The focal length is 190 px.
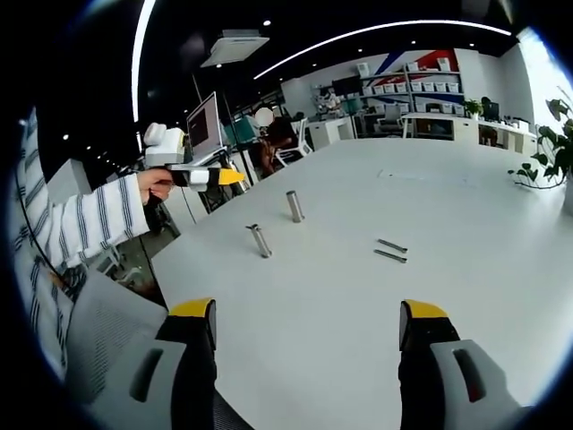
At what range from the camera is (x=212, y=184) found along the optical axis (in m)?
0.29

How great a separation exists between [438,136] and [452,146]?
13.561 ft

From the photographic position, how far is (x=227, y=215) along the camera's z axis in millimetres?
540

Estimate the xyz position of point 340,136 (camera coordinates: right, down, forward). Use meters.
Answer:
(0.896, -1.763, 3.701)

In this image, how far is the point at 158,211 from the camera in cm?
304.8

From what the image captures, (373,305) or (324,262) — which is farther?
(324,262)

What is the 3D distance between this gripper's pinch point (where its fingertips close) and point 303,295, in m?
0.12

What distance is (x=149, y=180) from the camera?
0.773ft

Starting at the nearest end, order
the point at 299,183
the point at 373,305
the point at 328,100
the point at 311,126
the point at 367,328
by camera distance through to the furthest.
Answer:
1. the point at 367,328
2. the point at 373,305
3. the point at 299,183
4. the point at 311,126
5. the point at 328,100

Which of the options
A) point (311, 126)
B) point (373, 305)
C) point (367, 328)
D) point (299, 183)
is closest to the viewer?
point (367, 328)

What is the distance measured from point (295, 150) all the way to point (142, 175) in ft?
7.18

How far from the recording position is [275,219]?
43.5 cm

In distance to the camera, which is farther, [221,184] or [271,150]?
[271,150]

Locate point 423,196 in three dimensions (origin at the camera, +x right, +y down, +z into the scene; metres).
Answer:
(0.274, -0.050, 0.348)

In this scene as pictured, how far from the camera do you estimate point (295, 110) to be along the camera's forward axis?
17.916 feet

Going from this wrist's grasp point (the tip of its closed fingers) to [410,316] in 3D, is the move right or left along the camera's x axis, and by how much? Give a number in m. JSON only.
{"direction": "right", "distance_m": 0.057}

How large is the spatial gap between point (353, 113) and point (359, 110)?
24.2 centimetres

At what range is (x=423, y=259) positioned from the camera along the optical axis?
8.69 inches

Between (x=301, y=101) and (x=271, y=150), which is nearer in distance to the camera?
(x=271, y=150)

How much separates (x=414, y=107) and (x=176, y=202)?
17.465 feet

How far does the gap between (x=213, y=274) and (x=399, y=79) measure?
5.59 metres

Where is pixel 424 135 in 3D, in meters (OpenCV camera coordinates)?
(3.130, -2.080, 3.610)

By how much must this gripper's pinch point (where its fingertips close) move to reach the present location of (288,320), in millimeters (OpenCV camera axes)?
(-16, 61, 83)

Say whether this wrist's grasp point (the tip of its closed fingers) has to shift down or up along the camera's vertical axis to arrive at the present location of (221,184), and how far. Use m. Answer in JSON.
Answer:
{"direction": "up", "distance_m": 0.121}

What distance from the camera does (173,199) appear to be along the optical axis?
171.7cm

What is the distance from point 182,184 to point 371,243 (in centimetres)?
32.2

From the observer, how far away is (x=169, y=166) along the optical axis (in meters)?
0.25
